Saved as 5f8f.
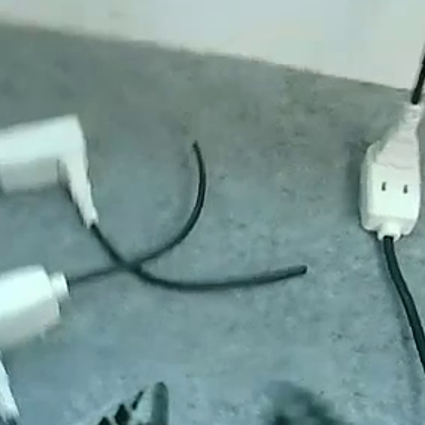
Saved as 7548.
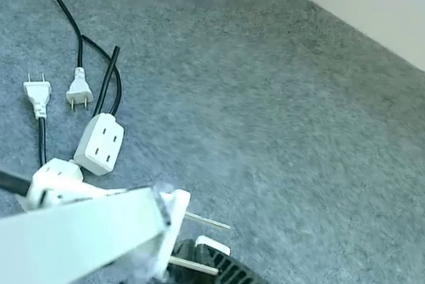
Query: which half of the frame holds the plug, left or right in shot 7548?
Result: left
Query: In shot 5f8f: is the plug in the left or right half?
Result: right
